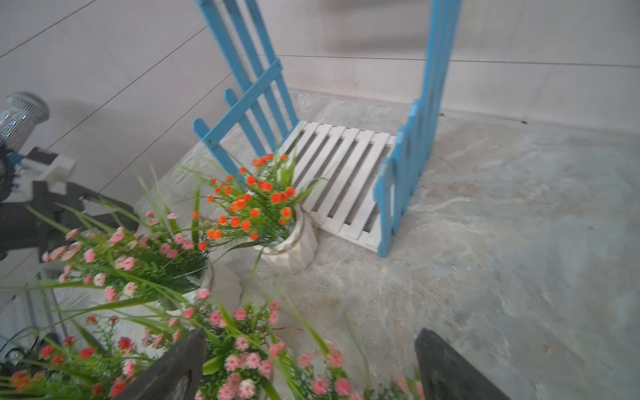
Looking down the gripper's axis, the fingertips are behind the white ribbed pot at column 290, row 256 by 19 centimetres.
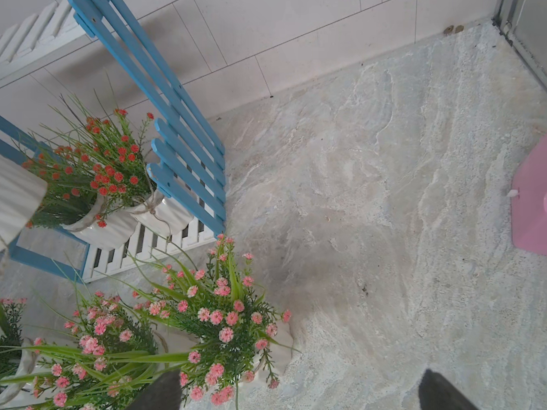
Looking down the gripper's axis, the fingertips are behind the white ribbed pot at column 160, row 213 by 32 centimetres.
